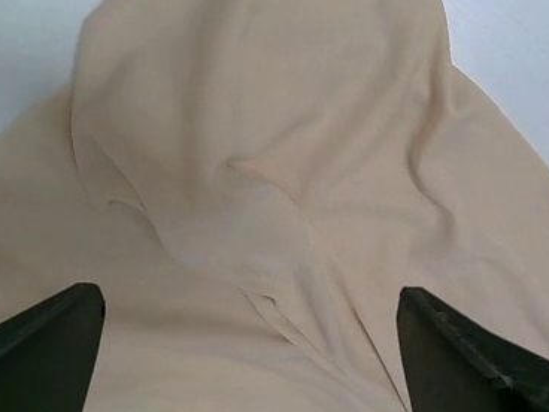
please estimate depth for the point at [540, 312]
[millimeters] 373 mm
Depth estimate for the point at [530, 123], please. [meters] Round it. 0.33 m
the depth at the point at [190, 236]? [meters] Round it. 0.31 m
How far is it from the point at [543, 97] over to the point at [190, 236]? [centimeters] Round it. 21 cm
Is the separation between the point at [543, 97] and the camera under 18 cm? nope
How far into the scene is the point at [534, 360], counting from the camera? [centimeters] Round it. 9 cm
